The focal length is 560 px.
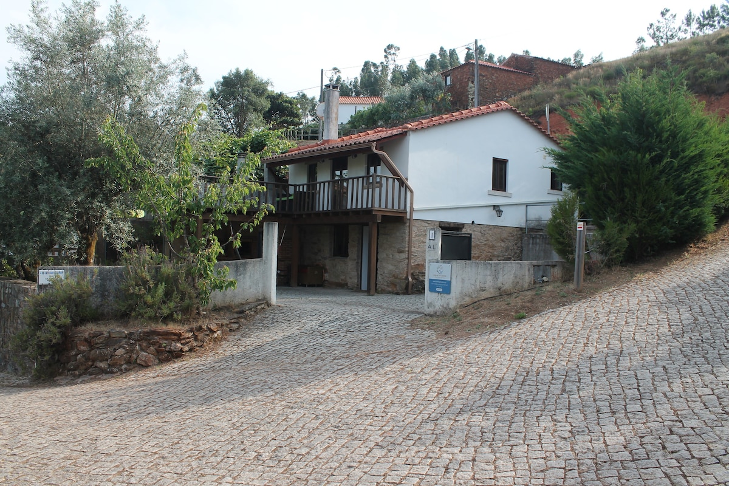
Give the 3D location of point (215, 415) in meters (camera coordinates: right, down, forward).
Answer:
(-1.63, 1.89, 6.16)

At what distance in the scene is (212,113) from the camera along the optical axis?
14398mm

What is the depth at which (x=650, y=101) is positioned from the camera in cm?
1112

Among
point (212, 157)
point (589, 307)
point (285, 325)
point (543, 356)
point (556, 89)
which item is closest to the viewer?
point (543, 356)

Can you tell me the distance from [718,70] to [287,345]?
26140 millimetres

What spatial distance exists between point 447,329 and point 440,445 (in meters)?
4.70

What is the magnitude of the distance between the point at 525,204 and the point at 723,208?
23.3ft

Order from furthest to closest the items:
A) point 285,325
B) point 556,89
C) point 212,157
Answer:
point 556,89 > point 212,157 > point 285,325

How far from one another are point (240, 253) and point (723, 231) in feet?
51.3

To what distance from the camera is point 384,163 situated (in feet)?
55.0

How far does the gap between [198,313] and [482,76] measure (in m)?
29.3

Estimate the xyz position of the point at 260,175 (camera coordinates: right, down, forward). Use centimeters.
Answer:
(-457, -296, 2480)

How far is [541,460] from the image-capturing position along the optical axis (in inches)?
168

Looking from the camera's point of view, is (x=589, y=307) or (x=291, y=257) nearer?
(x=589, y=307)

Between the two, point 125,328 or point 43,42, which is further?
point 43,42

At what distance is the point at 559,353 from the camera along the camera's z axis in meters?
6.95

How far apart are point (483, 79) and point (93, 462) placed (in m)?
33.9

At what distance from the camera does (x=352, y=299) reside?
592 inches

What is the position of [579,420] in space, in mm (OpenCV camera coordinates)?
(1877, 1549, 4895)

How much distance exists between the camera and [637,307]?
8.40 m

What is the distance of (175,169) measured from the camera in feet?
44.0

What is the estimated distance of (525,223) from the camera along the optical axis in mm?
19203

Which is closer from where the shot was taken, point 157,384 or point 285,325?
point 157,384
